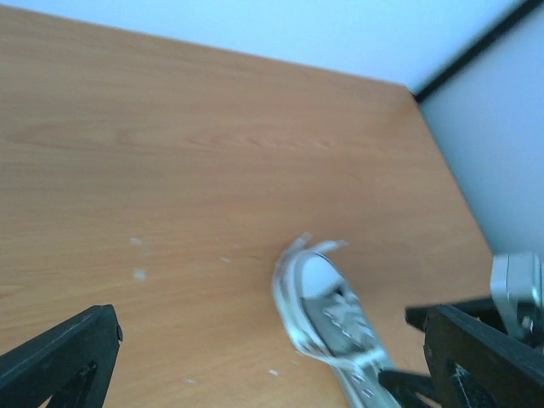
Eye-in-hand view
[INFO] point 50,142 camera depth (inches): 14.9
[INFO] range point 354,353 to the shoe located at 327,310 (inches): 2.1
[INFO] depth reading for the shoe located at 327,310 (inches): 15.7
